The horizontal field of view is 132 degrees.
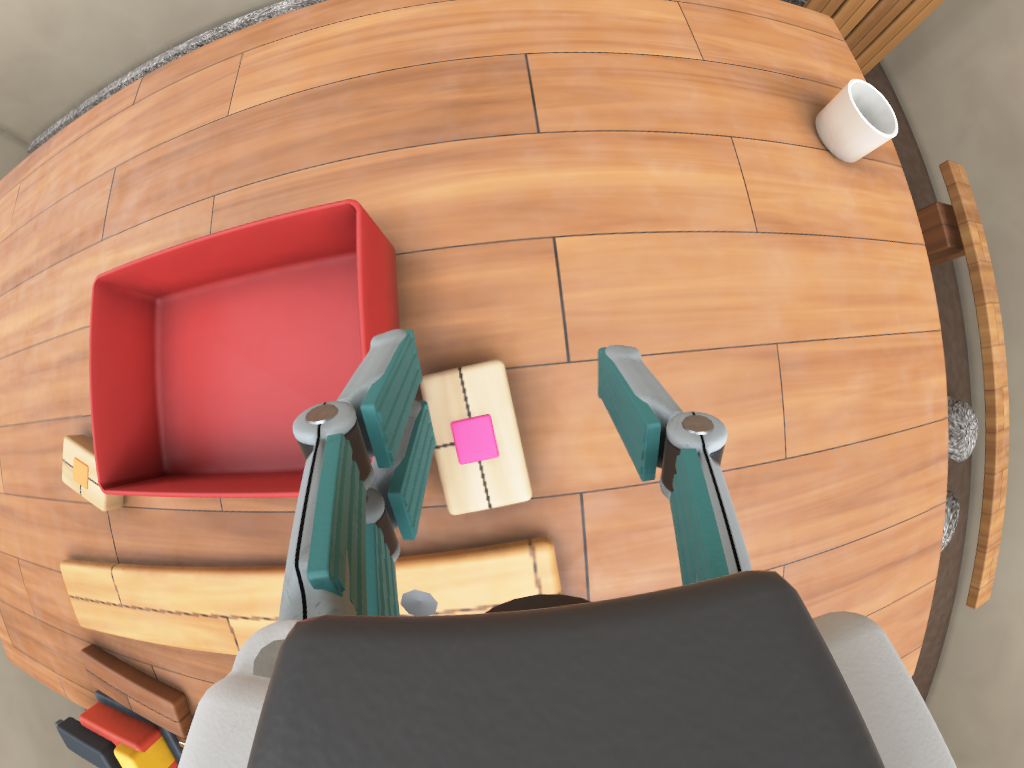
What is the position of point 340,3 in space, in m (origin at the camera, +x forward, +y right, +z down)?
(0.345, -0.194, -0.432)

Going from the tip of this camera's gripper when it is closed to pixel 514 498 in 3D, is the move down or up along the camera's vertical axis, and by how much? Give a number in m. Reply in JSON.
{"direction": "down", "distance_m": 0.071}

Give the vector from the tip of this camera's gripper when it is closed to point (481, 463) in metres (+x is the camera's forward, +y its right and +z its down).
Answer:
(0.163, -0.021, 0.047)

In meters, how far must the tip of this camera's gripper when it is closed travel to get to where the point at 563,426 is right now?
0.20

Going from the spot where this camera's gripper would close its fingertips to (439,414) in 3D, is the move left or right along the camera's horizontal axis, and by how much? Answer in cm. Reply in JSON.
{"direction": "left", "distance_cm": 5.0}

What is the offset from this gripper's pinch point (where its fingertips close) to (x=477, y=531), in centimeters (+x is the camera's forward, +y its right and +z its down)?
(19.6, -2.7, 10.7)

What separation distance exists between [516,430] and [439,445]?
5.3cm

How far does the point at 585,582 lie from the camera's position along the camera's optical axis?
32.7cm

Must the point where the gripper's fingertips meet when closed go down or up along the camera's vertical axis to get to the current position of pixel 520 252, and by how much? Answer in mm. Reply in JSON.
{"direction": "up", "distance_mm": 109}

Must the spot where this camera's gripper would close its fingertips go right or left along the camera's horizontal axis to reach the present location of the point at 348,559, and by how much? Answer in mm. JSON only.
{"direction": "left", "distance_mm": 27}

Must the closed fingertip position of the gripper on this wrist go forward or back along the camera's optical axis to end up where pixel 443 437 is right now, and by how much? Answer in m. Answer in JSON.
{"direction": "forward", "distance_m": 0.163}

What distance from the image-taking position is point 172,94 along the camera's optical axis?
34.3 centimetres

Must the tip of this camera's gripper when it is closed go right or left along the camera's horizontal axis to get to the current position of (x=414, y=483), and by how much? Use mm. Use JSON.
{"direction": "left", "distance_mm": 28}

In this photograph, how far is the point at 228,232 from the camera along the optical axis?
246mm

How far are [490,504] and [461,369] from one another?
0.309ft

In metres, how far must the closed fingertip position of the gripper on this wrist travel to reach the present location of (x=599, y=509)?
0.23

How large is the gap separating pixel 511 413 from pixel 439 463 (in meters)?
0.06

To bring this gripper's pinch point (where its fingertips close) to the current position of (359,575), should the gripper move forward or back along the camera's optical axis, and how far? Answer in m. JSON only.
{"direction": "back", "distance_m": 0.064}

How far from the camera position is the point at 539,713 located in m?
0.02

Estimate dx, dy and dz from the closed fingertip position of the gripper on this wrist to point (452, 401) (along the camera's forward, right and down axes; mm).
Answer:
(164, -41, 5)
